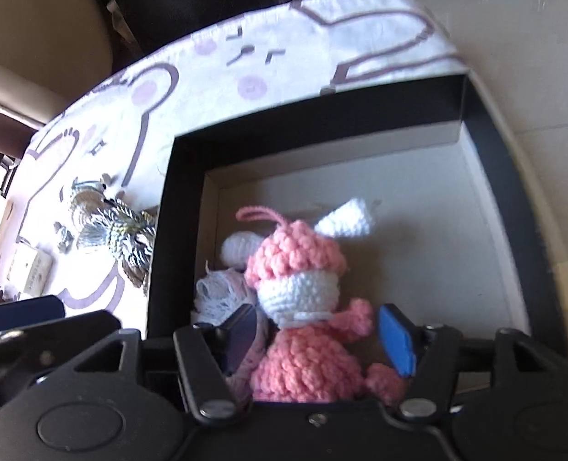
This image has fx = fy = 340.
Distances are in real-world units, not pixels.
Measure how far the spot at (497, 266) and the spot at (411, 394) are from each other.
Around 0.161 m.
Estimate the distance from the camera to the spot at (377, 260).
Around 0.207 m.
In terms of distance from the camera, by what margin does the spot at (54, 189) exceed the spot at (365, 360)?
Around 0.213 m.
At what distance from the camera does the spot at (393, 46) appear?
Around 0.292 m.
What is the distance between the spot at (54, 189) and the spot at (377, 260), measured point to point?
Around 0.429 m.
